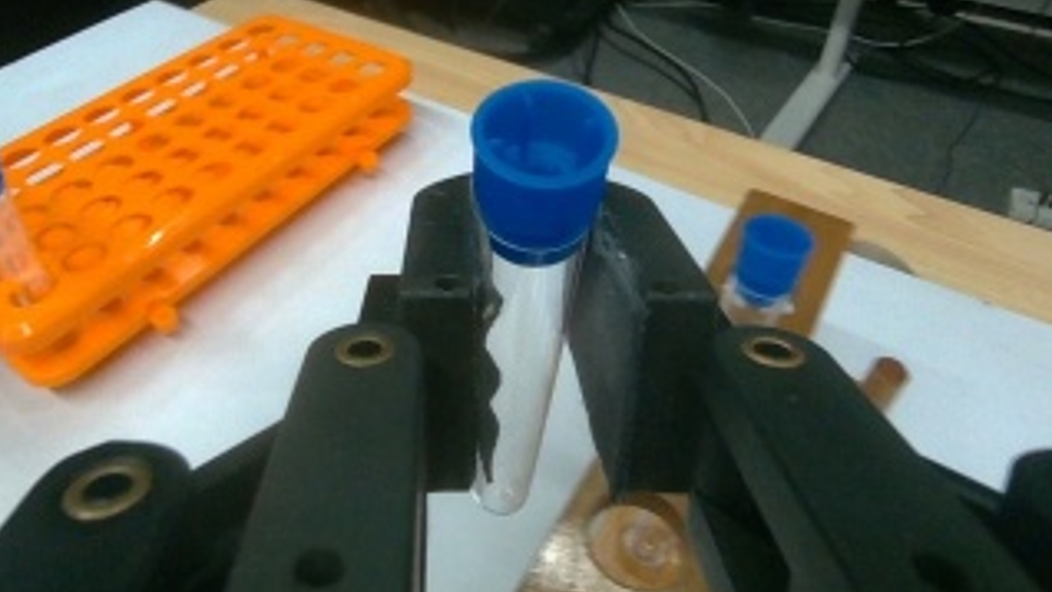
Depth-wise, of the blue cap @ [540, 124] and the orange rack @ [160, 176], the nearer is the blue cap.
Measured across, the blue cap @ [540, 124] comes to 0.5 in.
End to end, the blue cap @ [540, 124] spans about 0.7 in.
